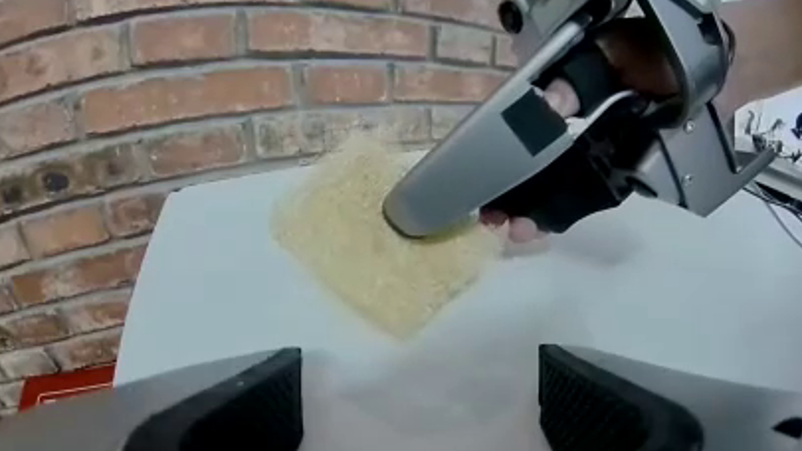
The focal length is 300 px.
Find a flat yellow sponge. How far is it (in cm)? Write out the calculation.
Position in the image: (359, 256)
Edge pixels: (317, 164), (445, 305)
Size in the image = sqrt((445 - 317)^2 + (305 - 164)^2) = 190 px
True size ≈ 8.9 cm
Distance = focal length * true size / size in the image = 300 * 8.9 / 190 = 14.1 cm
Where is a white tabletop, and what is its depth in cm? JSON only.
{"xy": [210, 275], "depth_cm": 16.4}
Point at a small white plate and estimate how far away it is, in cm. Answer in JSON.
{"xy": [426, 392], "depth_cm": 11.1}
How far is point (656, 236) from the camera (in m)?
0.252
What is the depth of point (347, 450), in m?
0.083
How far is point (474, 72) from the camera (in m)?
0.453
